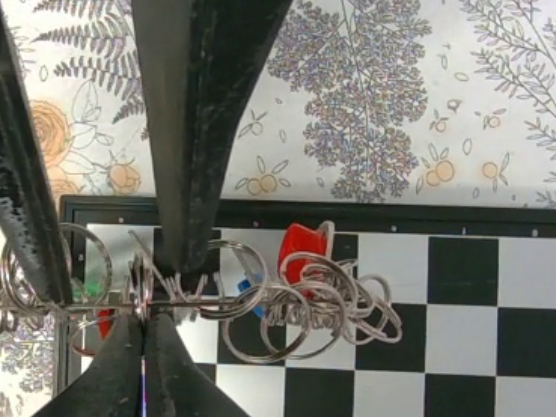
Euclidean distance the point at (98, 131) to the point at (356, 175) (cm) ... 15
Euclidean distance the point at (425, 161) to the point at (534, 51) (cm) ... 8
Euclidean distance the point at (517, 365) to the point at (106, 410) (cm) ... 31
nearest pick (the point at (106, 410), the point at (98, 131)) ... point at (106, 410)
